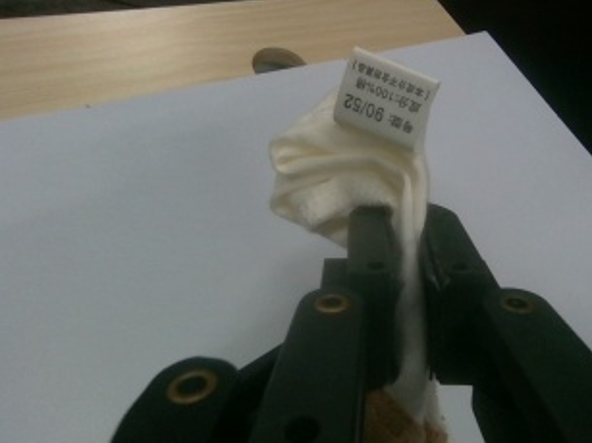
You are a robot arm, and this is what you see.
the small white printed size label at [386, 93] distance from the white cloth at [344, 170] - 2.3 cm.
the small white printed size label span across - 2.3 cm.
